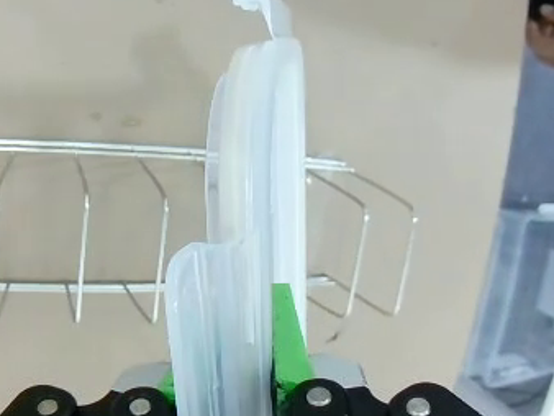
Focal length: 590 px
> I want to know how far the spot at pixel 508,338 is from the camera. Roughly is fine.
Somewhere near 179 centimetres.
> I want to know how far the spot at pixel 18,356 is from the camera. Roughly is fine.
Somewhere near 37 centimetres.
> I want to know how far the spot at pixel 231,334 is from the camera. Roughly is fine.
Somewhere near 12 centimetres.
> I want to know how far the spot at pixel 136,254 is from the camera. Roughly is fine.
Somewhere near 38 centimetres.
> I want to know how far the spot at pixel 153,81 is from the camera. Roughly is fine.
Somewhere near 36 centimetres.
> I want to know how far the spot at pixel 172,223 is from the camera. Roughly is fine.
Somewhere near 39 centimetres.
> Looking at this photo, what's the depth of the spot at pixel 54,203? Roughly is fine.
Close to 35 centimetres.
